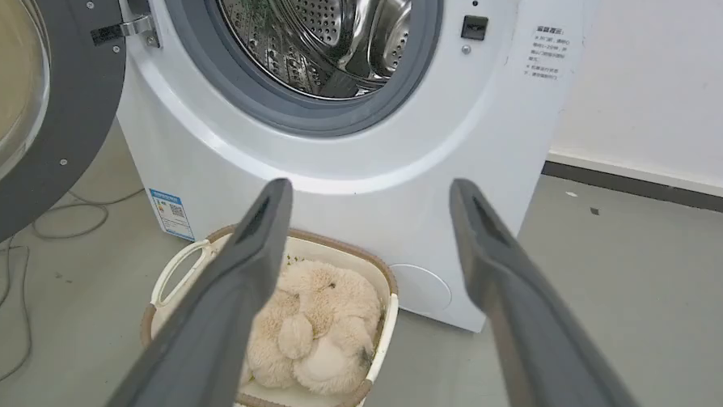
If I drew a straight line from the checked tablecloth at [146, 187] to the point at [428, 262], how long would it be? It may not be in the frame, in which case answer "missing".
missing

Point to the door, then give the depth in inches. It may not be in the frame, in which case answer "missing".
[82, 106], 18.4in

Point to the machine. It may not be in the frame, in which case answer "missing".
[462, 122]

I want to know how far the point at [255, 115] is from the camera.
~21.2in.

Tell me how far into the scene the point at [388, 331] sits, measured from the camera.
~19.0in.

